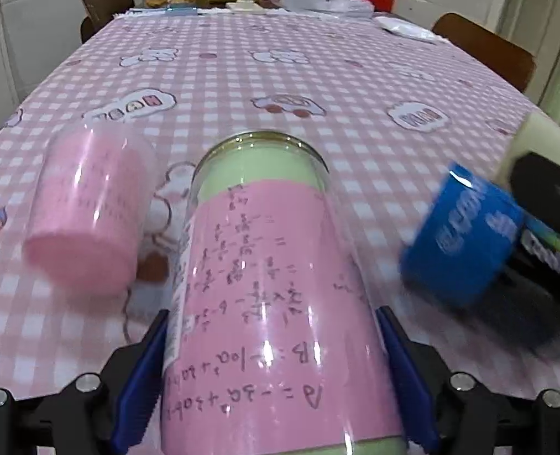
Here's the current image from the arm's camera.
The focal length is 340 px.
[INFO] the pink checked tablecloth near (270, 89) depth from viewpoint (inches): 13.1
[INFO] which nearer point (189, 449) or the pink cup near (90, 216): point (189, 449)
[INFO] point (512, 3) z distance from camera (inches): 58.8
[INFO] viewer distance to point (32, 87) (inches): 41.5
[INFO] distance the pink checked tablecloth near (270, 89) to the pink cup near (90, 216) (inches): 10.3
[INFO] distance between point (409, 318) and point (180, 263) (inches): 4.7
